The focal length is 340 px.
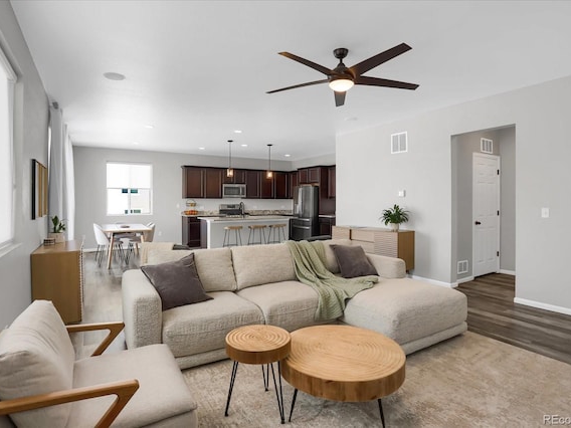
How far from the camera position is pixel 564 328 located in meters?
3.48

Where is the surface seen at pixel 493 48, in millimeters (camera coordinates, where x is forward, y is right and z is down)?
(3223, 1947, -1550)

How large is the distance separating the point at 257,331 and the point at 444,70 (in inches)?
133

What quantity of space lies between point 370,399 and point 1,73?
3.32m

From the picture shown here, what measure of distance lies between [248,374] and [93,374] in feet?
3.78

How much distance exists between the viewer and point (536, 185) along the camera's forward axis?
4.14 metres

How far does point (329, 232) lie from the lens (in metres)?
9.15

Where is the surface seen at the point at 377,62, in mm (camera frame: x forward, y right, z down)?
(2705, 724, -1189)

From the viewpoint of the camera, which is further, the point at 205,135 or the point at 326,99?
the point at 205,135

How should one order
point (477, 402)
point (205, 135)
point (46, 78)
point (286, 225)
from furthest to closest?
point (286, 225) > point (205, 135) > point (46, 78) > point (477, 402)

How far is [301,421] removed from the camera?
6.58 feet

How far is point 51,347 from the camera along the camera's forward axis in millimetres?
1510

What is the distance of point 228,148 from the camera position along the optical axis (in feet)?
28.9

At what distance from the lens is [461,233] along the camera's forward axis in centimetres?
543

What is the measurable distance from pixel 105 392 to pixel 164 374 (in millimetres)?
401

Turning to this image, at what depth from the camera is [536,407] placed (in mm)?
2124

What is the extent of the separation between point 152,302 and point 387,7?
2.77 metres

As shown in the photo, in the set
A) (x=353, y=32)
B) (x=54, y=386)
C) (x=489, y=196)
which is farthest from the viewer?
(x=489, y=196)

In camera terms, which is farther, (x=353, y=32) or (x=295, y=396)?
(x=353, y=32)

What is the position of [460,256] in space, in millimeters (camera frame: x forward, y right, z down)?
(5410, 2761, 673)

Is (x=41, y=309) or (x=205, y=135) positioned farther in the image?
(x=205, y=135)

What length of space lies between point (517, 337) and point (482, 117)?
2.89 metres

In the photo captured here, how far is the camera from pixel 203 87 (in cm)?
429
